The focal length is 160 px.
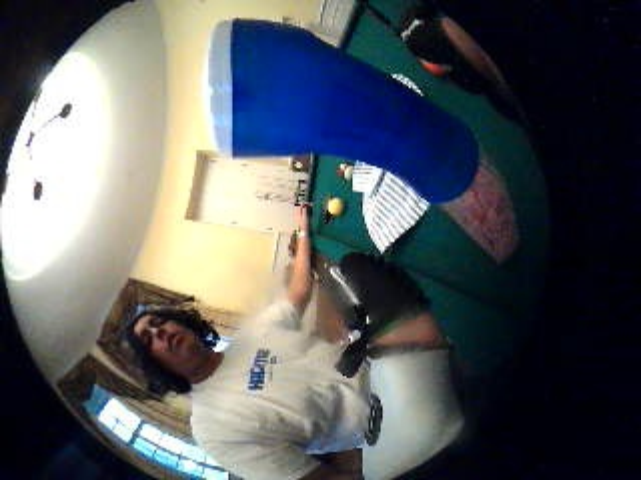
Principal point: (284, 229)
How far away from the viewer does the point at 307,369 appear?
29.8cm

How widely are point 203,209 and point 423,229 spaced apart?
11.477 ft

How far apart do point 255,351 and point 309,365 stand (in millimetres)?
153

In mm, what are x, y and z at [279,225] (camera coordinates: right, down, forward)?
(-97, -92, 3047)

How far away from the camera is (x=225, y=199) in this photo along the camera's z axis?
3.095 m

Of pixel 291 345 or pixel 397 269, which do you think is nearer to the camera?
pixel 397 269

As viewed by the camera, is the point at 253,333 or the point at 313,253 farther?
the point at 313,253

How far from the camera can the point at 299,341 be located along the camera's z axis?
0.409 metres

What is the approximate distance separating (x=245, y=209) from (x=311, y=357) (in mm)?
2968

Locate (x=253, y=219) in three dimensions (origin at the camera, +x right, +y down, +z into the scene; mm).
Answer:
(-617, -213, 3058)

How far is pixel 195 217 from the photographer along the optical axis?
9.976ft

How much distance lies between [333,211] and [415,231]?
30.9 cm

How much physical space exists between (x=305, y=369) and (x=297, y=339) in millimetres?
120

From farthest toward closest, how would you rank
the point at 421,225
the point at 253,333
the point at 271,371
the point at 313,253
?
the point at 313,253 > the point at 253,333 > the point at 271,371 > the point at 421,225

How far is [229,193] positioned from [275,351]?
3173 millimetres

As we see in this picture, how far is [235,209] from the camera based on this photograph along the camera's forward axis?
3.076 meters

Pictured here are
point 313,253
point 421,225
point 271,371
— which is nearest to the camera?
point 421,225

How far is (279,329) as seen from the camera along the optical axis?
45.9 centimetres

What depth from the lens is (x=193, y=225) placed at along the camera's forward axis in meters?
2.908

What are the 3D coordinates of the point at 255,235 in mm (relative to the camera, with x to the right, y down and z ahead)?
(-561, 104, 2981)

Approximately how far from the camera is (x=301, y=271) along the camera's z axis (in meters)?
0.629

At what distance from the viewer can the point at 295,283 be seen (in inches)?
24.28
